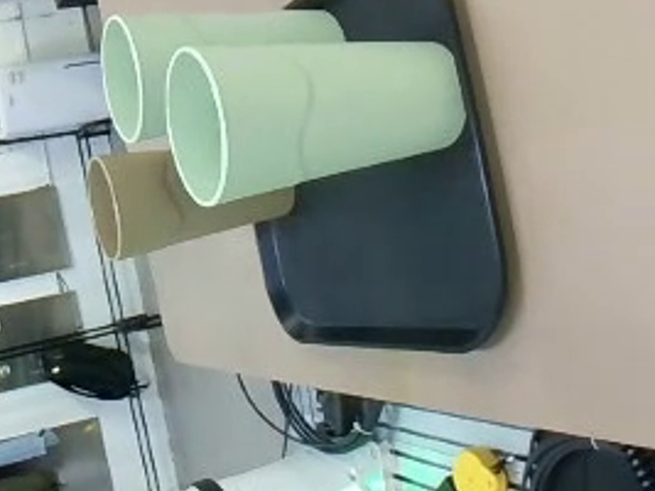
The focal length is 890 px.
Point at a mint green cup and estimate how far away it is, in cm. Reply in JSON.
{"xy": [261, 116], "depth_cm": 43.6}
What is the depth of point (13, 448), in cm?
420.5
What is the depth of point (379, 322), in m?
0.655
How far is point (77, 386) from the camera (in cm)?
416.3
